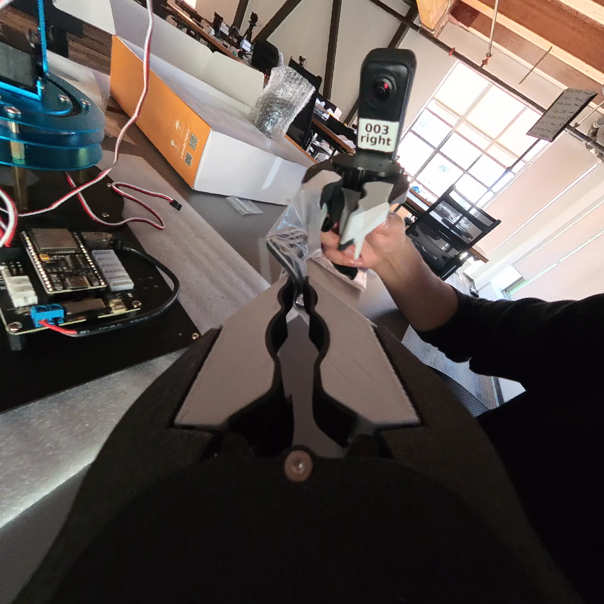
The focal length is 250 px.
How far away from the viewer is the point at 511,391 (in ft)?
6.847

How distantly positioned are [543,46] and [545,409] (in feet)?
20.449

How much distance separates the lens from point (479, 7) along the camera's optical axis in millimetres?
3953

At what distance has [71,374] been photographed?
0.140 metres

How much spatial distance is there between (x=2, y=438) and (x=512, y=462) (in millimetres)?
398

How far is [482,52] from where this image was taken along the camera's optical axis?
4.544m

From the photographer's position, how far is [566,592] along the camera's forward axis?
40mm

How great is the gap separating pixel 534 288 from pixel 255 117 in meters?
4.196

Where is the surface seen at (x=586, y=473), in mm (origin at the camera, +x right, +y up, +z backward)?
(235, -142, -209)

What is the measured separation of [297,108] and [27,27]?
9.931ft

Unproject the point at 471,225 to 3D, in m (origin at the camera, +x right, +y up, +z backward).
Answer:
(1.269, 0.573, -1.902)

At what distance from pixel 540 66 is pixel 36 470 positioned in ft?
22.646

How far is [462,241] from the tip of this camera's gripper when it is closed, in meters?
2.242

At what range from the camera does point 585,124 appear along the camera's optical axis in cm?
418.3

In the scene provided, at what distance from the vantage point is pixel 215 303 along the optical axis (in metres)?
0.241

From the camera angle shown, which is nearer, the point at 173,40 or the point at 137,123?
the point at 137,123

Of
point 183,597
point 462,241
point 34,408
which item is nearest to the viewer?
point 183,597

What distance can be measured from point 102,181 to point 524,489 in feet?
1.666

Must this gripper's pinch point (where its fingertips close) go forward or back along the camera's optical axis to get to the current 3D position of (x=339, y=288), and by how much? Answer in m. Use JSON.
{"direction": "forward", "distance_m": 0.257}

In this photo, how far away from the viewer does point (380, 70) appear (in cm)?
21.2

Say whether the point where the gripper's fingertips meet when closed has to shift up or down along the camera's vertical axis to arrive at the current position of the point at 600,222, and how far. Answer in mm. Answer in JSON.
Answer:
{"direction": "up", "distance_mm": 1027}

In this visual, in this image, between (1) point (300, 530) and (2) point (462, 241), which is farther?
(2) point (462, 241)

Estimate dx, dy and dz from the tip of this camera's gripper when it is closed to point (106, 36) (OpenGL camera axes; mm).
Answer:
(-2495, 3372, -3081)

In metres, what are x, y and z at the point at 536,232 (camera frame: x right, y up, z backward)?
(4.484, 1.326, -4.845)

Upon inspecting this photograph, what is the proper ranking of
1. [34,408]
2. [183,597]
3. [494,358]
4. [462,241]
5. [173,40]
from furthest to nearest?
1. [462,241]
2. [173,40]
3. [494,358]
4. [34,408]
5. [183,597]

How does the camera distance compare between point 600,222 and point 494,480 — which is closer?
point 494,480

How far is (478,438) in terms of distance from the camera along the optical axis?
60 mm
